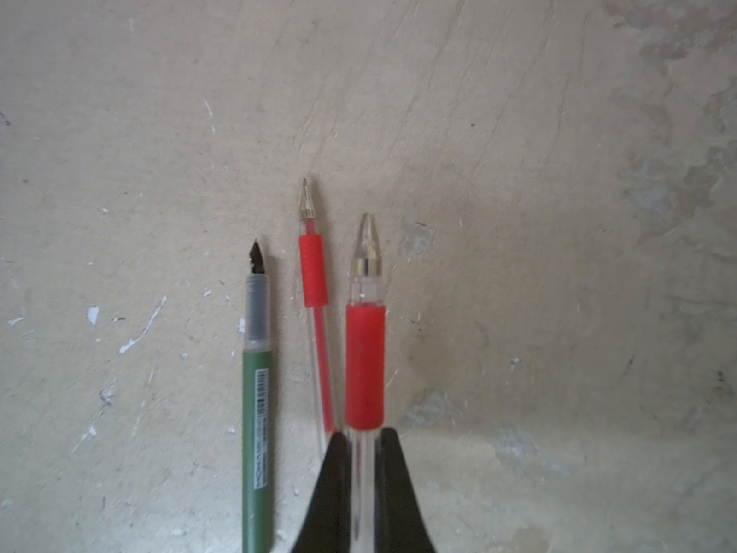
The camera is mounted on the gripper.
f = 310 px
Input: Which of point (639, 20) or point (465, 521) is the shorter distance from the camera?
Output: Point (465, 521).
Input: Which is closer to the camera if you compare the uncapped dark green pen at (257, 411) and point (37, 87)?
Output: The uncapped dark green pen at (257, 411).
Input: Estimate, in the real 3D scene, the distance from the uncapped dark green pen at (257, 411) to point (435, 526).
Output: 8.5 cm.
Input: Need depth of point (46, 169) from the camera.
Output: 14.6 cm.
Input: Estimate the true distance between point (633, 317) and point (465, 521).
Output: 10.9 cm.
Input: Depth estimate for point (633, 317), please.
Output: 14.2 cm.
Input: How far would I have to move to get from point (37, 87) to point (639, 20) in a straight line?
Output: 30.8 cm.
